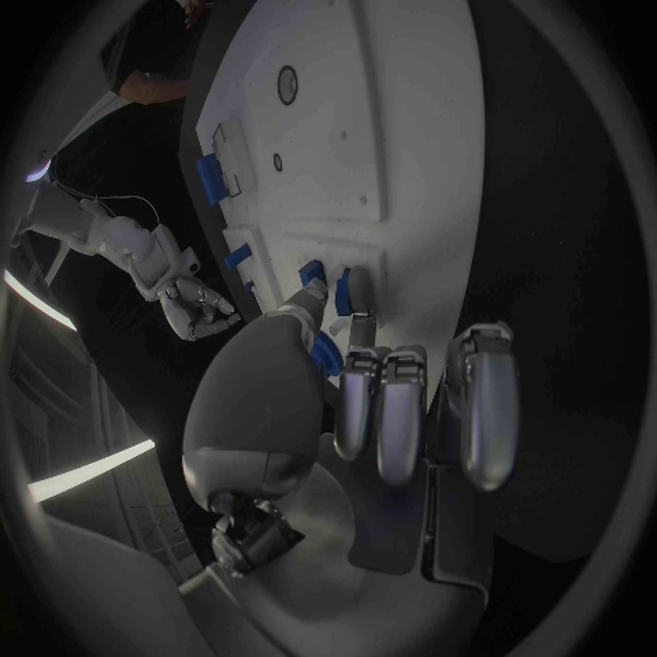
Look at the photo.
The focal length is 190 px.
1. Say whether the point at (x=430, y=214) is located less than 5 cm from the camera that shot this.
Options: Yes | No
No
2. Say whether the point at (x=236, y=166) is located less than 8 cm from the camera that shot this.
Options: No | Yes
No
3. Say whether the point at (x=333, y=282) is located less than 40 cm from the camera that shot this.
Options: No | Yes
Yes
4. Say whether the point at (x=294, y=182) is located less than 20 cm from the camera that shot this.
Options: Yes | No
Yes
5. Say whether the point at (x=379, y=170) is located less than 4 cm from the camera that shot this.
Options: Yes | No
No
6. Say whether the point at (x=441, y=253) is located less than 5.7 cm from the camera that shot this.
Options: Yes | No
No
